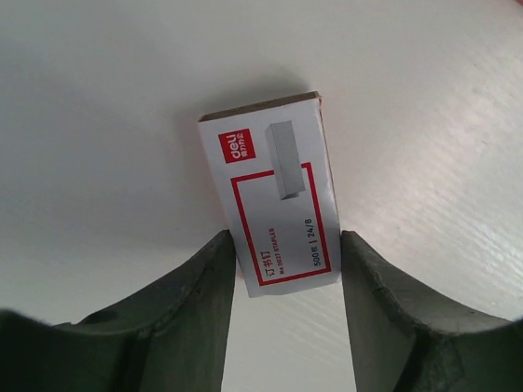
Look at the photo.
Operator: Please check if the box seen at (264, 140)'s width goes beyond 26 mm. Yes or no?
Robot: Yes
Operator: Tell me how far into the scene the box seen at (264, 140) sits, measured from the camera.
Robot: Its depth is about 124 mm.
